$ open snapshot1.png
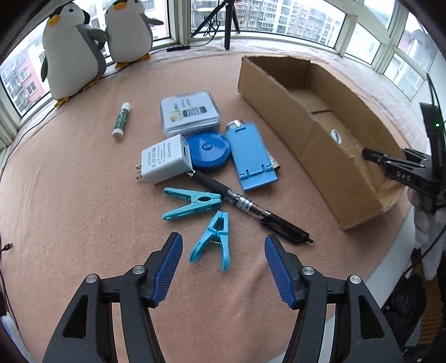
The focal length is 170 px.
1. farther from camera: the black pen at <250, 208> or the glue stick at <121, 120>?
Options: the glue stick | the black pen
the glue stick
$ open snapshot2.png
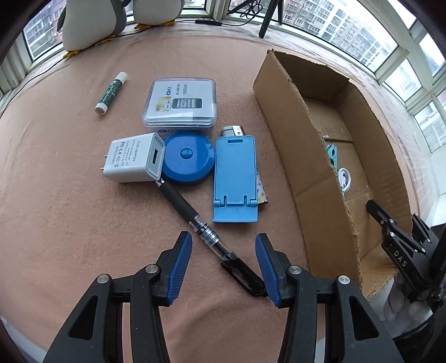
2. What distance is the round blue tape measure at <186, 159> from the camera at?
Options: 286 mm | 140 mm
140 mm
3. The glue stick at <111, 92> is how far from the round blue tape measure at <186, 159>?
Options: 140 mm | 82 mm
140 mm
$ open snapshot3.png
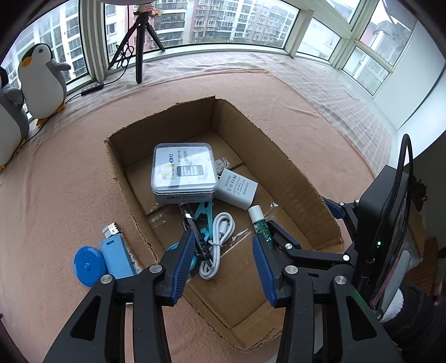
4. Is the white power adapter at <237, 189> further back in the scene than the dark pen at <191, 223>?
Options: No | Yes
Yes
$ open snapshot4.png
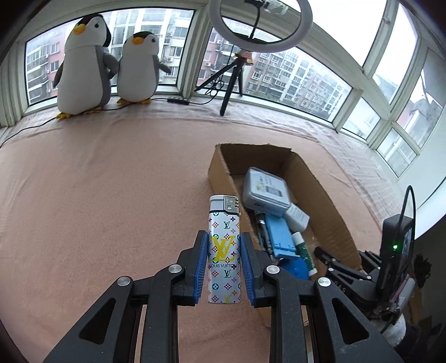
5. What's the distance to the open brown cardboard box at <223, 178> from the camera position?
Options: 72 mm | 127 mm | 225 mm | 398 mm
225 mm
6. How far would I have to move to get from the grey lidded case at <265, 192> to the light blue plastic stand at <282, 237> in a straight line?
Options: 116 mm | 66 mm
66 mm
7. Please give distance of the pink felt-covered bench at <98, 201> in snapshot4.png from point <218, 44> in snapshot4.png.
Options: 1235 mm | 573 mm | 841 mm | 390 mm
573 mm
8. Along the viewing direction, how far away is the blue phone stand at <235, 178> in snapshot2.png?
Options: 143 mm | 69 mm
143 mm
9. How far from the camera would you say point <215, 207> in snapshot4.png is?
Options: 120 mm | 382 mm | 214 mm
120 mm
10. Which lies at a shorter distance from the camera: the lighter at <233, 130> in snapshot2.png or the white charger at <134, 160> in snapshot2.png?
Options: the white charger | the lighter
the white charger
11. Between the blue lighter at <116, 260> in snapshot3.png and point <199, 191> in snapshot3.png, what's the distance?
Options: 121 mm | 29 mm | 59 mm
121 mm
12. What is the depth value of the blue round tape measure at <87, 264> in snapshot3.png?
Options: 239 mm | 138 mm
138 mm
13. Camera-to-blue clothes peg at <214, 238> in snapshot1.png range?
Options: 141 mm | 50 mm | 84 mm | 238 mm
141 mm
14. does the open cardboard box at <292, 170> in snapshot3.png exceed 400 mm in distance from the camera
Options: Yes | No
No
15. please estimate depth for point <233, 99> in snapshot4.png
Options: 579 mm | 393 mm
579 mm
